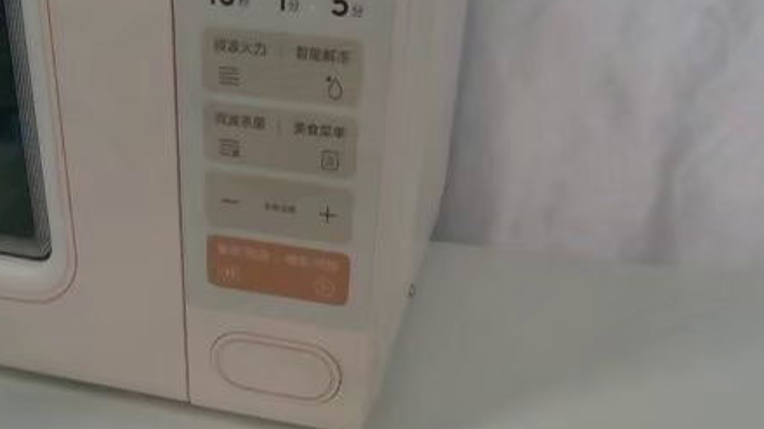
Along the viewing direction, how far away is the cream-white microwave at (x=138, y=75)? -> 25.1 centimeters
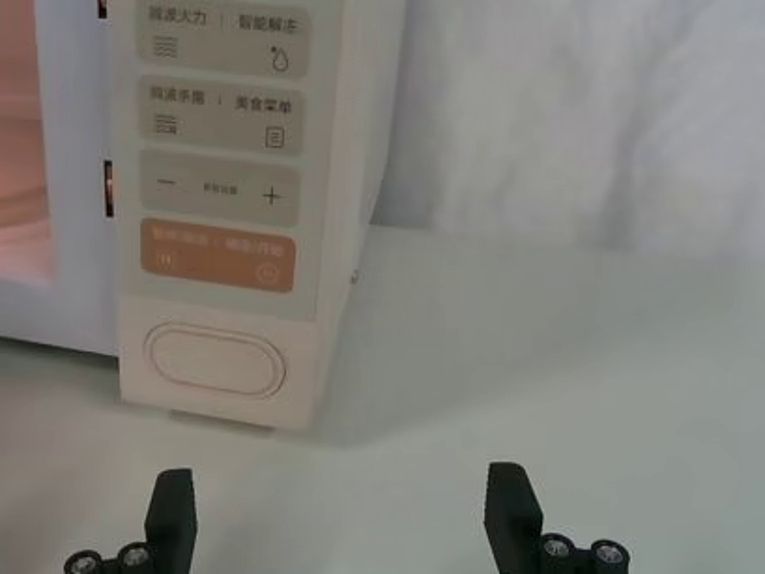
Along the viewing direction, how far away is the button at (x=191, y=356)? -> 29.3 centimeters
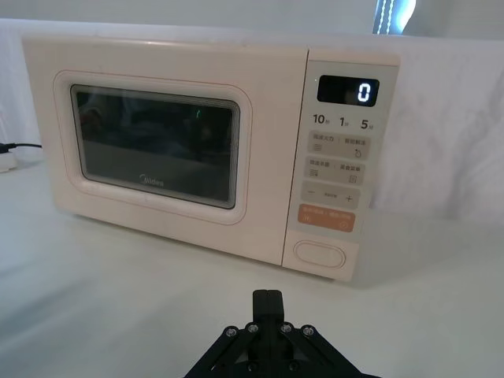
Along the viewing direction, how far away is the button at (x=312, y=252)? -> 35.0 centimeters
